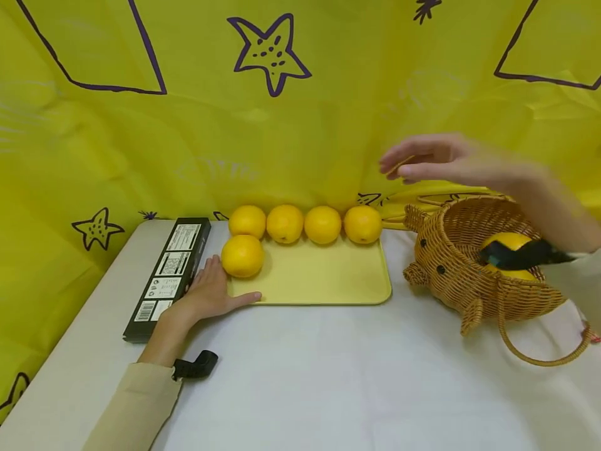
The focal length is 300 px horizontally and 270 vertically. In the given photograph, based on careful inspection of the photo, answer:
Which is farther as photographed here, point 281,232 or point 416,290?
point 281,232

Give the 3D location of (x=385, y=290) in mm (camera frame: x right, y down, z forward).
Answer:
(152, 128, 521)

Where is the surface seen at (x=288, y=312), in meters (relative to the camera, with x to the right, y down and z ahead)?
(-0.020, 0.164, 0.506)

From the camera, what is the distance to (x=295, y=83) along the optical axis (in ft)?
1.332

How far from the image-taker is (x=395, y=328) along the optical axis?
1.571ft

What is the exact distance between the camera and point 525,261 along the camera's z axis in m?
0.305

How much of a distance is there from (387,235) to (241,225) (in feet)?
1.010

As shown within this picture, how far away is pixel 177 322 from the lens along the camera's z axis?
1.386 feet

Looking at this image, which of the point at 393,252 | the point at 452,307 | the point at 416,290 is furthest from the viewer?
the point at 393,252

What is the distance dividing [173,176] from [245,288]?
0.273m

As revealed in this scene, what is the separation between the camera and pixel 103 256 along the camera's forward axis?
24.42 inches

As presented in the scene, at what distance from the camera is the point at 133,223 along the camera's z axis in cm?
69.3

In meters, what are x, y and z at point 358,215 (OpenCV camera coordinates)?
(0.117, -0.023, 0.589)

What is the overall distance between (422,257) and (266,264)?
291 mm

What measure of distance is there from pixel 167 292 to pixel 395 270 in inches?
15.97

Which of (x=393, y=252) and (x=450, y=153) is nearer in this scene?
(x=450, y=153)

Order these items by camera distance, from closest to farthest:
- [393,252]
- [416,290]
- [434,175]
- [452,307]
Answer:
[434,175] < [452,307] < [416,290] < [393,252]

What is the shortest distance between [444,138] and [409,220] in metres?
0.289

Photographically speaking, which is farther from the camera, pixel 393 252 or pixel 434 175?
pixel 393 252

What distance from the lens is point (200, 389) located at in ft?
1.394

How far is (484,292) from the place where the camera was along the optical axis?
1.312 ft

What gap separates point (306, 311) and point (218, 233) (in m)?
0.284

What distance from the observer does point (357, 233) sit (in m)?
0.578
